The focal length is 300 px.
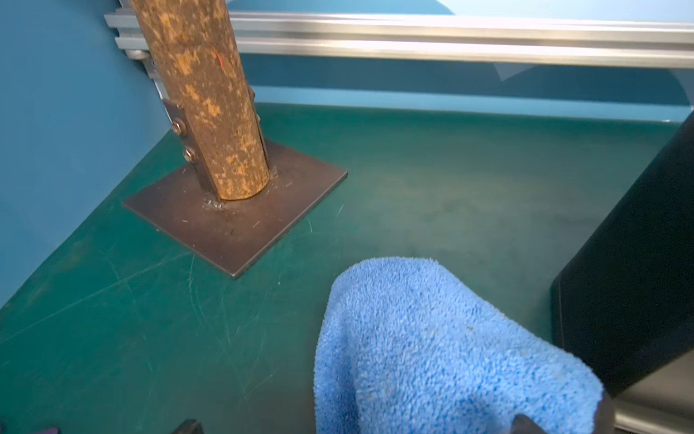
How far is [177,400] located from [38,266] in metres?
0.199

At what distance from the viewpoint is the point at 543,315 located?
0.603ft

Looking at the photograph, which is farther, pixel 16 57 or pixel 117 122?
pixel 117 122

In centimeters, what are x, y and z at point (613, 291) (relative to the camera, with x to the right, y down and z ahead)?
(12.6, 3.3, 13.7)

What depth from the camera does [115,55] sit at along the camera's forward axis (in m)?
0.339

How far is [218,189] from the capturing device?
25.9cm

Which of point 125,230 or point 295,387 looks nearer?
point 295,387

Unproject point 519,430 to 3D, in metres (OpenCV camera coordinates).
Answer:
(0.050, 0.057, 0.083)

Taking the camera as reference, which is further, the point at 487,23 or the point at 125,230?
the point at 487,23

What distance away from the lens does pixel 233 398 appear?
0.524 ft

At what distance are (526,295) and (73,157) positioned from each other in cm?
39.5

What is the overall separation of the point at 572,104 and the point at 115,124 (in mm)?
514

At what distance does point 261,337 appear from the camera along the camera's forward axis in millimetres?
183

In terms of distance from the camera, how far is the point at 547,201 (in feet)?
0.821

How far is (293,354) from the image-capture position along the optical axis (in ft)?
0.573

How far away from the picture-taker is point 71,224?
28.4 cm

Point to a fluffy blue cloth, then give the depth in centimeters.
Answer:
[433,354], 9.6 centimeters

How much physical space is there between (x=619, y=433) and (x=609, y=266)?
7.1cm
